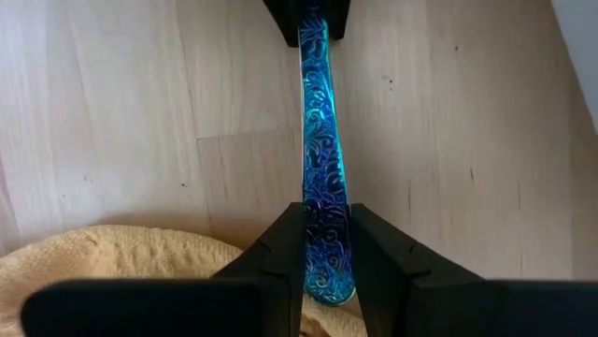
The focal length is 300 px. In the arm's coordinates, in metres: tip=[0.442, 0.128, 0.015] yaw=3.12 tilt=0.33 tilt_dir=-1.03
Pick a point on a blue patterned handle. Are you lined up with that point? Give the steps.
Blue patterned handle: pixel (329, 276)
Where the gripper would land: (328, 220)
Gap right in the picture ≈ 0.001 m
Gap up in the picture ≈ -0.018 m
Picture right, in the arm's axes = (cos(yaw), sin(yaw)) = (cos(3.12), sin(3.12)) = (-1.000, 0.022)
Picture up, in the arm's axes = (-sin(yaw), cos(yaw)) = (-0.022, -1.000)
Move = gap right × picture right + gap up × picture up = 0.001 × (-1.000, 0.022) + (-0.018) × (-0.022, -1.000) = (-0.001, 0.018) m
New position = tip + move = (0.442, 0.128) + (-0.001, 0.018) = (0.441, 0.146) m
Length of the move = √((-0.001)² + 0.018²) = 0.018 m
Lined up (within 0.02 m)? 0.018 < 0.02, so yes
